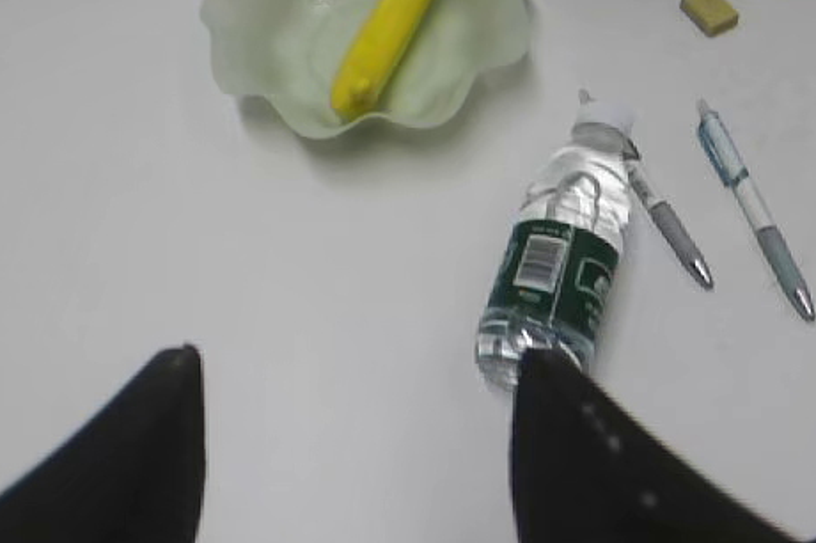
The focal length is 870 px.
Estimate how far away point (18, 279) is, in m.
0.556
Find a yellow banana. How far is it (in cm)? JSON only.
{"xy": [380, 43], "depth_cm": 56.5}
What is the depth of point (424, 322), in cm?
50.2
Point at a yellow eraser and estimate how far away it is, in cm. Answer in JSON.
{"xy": [703, 4], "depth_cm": 57.6}
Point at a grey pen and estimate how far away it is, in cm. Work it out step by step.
Location: (715, 141)
Opposite edges: (697, 105), (813, 319)
Size in the image = sqrt((813 - 697)**2 + (319 - 105)**2) = 243 px
Actual size ~ 14.5 cm
Depth = focal length * actual size / size in the image = 870 * 14.5 / 243 = 51.9 cm
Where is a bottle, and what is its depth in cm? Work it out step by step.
Location: (566, 243)
Opposite edges: (514, 230), (616, 264)
Size in the image = sqrt((616 - 514)**2 + (264 - 230)**2) = 108 px
Actual size ~ 5.6 cm
Depth = focal length * actual size / size in the image = 870 * 5.6 / 108 = 45.1 cm
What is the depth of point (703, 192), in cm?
51.9
